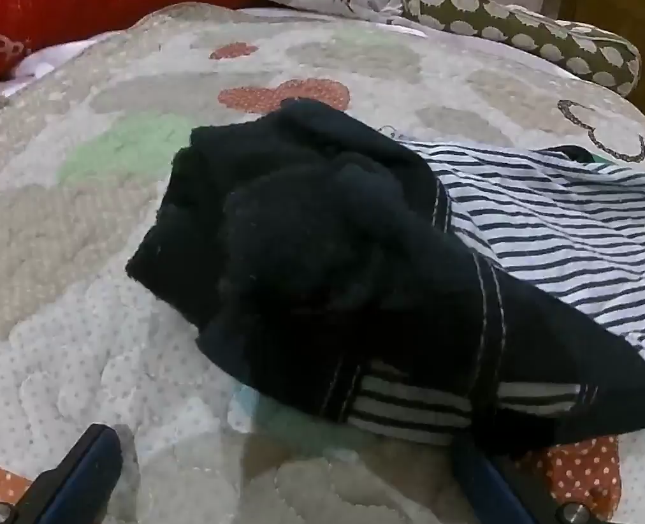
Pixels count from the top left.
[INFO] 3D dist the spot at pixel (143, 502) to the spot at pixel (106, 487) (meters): 0.010
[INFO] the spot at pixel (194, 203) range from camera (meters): 0.098
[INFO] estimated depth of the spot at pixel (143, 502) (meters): 0.073
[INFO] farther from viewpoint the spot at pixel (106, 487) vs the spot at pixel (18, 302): spot at pixel (18, 302)
